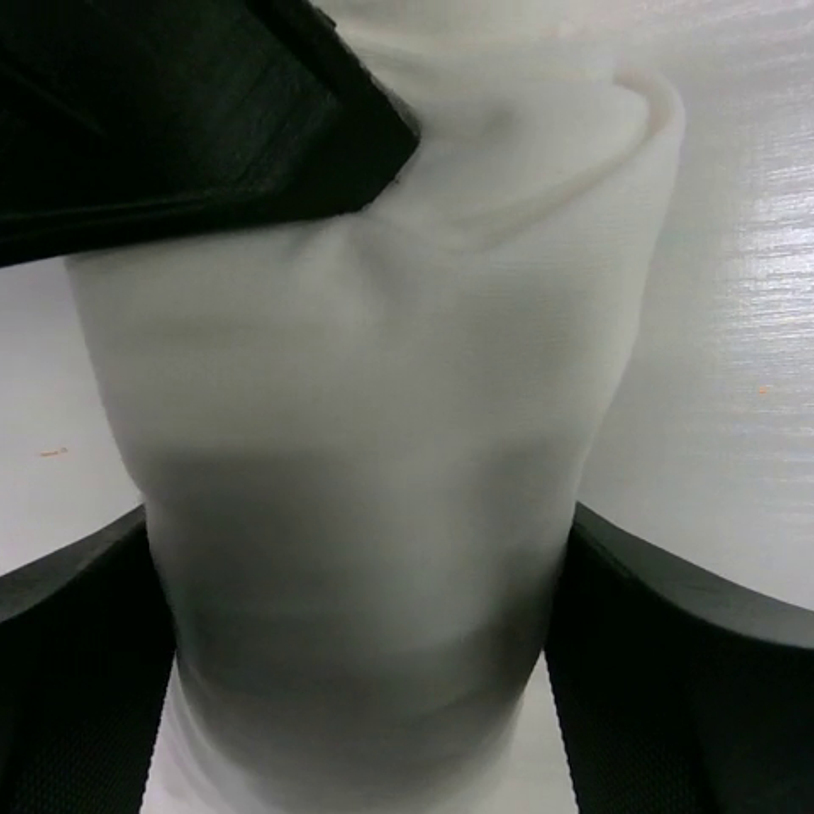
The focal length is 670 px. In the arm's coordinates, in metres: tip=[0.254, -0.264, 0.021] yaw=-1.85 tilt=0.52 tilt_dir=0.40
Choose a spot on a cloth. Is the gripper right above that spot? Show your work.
Cloth: at (355, 402)
Going straight down, the gripper lands at: (354, 492)
Error right in the picture ≈ 0.016 m
Error up in the picture ≈ 0.046 m
Picture right, in the arm's axes = (cos(yaw), sin(yaw)) = (cos(-1.85), sin(-1.85)) = (-0.276, -0.961)
Picture up, in the arm's axes = (-sin(yaw), cos(yaw)) = (0.961, -0.276)
Move = error right × picture right + error up × picture up = 0.016 × (-0.276, -0.961) + 0.046 × (0.961, -0.276) = (0.040, -0.028) m
New position = tip + move = (0.254, -0.264) + (0.040, -0.028) = (0.294, -0.292) m
Distance to move = √(0.040² + (-0.028)²) = 0.049 m
Lined up (within 0.02 m)? 0.049 ≥ 0.02, so no
